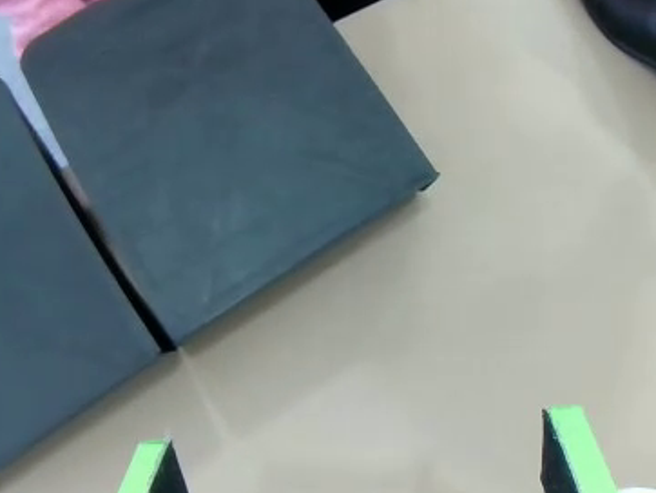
the black two-unit stand near (214, 127) distance from lens: 448 millimeters.
distance between the black two-unit stand near (214, 127) and the point at (559, 111): 294 millimeters.
the point at (348, 167) camera depth: 449 millimeters.
camera range to the point at (559, 111): 536 millimeters.
depth at the point at (314, 87): 459 millimeters.
farther from camera (the point at (430, 104) vs the point at (481, 356)): The point at (430, 104).
